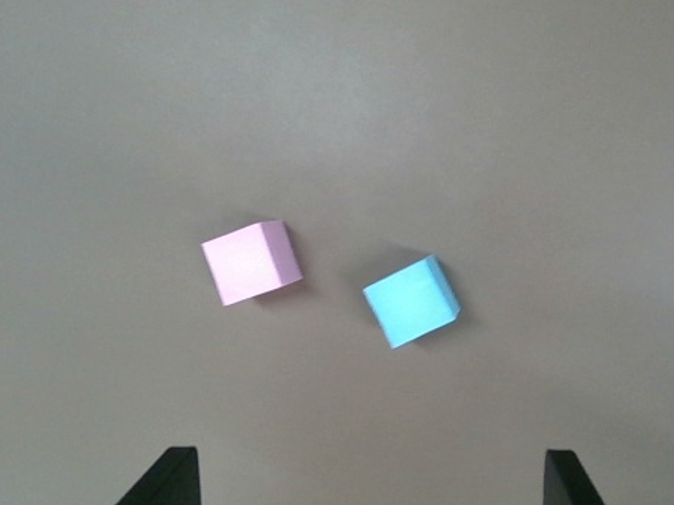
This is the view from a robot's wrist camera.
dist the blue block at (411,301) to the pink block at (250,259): 15 centimetres
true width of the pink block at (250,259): 8 centimetres
